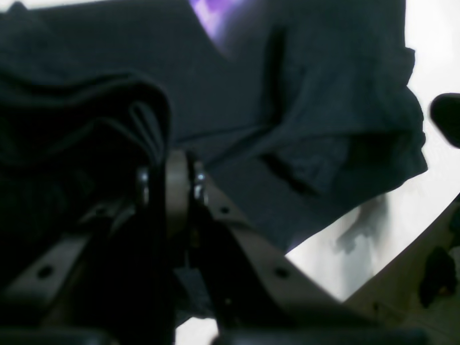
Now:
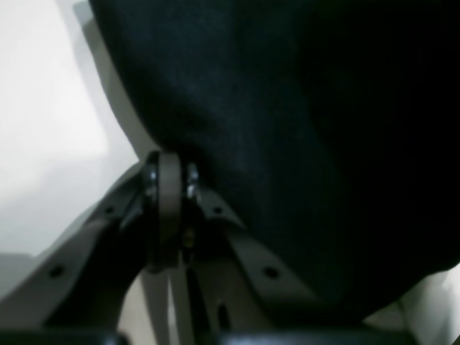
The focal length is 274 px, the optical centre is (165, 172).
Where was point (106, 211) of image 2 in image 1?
on the gripper
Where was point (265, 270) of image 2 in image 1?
on the gripper
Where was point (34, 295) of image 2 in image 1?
on the gripper
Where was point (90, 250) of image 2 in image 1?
on the gripper
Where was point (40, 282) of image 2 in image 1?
on the gripper
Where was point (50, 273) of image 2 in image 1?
on the gripper
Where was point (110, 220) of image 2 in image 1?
on the gripper
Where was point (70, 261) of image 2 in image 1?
on the gripper
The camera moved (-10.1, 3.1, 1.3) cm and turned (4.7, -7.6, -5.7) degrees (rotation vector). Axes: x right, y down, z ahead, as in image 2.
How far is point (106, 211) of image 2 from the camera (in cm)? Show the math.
Same point in image 1: it moves with the camera, so can't triangulate
Depth ≈ 8.8 cm
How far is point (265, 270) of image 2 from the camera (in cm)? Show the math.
Same point in image 1: it moves with the camera, so can't triangulate
Depth ≈ 6.4 cm
